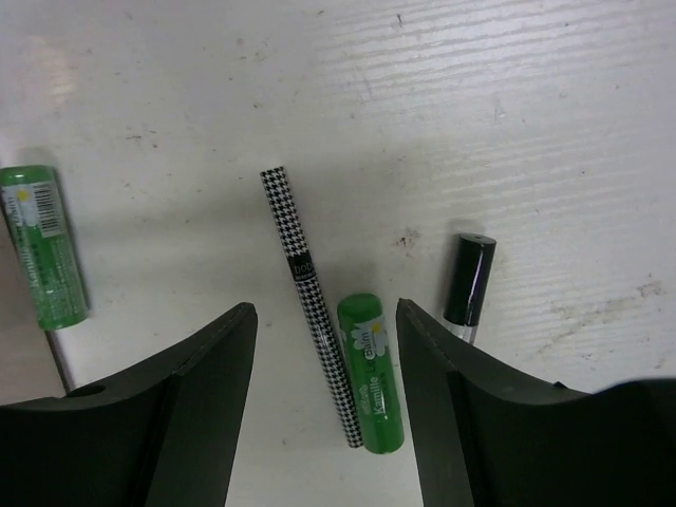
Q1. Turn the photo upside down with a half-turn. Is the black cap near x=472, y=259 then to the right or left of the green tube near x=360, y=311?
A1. Left.

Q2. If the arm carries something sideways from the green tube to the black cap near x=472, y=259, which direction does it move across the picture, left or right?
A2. Right.

